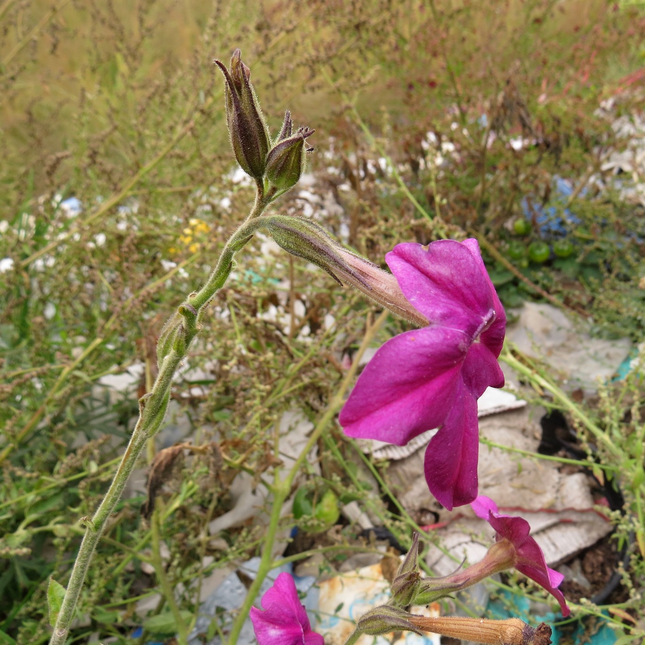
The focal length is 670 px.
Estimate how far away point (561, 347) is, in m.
0.502
